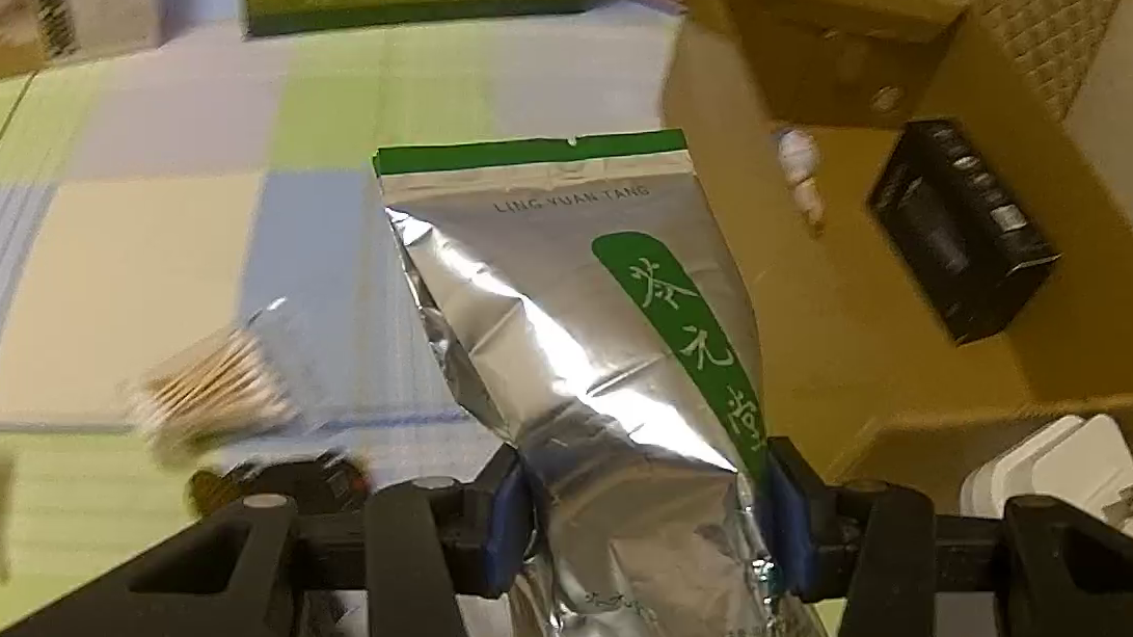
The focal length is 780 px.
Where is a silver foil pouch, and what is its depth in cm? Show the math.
Position in the image: (574, 284)
Edges: (496, 434), (758, 353)
Size in the image = sqrt((758 - 496)**2 + (434 - 353)**2) = 274 px
Actual size ~ 5.0 cm
Distance from the camera = focal length * actual size / size in the image = 780 * 5.0 / 274 = 14.2 cm
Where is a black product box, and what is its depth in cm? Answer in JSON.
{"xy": [973, 251], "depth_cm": 44.1}
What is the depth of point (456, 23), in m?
0.575
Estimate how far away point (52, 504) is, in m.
0.271
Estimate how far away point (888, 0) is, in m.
0.503
